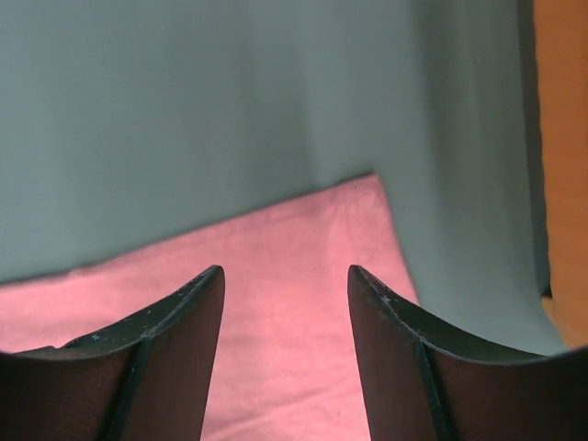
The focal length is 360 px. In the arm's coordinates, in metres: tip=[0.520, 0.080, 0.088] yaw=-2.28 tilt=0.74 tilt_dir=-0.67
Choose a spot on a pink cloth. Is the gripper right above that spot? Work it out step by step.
Pink cloth: at (285, 385)
Going straight down, the gripper lands at: (290, 243)
Gap right in the picture ≈ -0.003 m
Gap up in the picture ≈ -0.093 m
Picture right, in the arm's axes = (cos(yaw), sin(yaw)) = (cos(-2.28), sin(-2.28)) = (-0.651, -0.759)
Picture up, in the arm's axes = (-sin(yaw), cos(yaw)) = (0.759, -0.651)
Move = gap right × picture right + gap up × picture up = -0.003 × (-0.651, -0.759) + (-0.093) × (0.759, -0.651) = (-0.069, 0.063) m
Goal = tip + move = (0.520, 0.080) + (-0.069, 0.063) = (0.451, 0.143) m
Length of the move = √((-0.069)² + 0.063²) = 0.093 m
Lined up (within 0.02 m)? 0.093 ≥ 0.02, so no
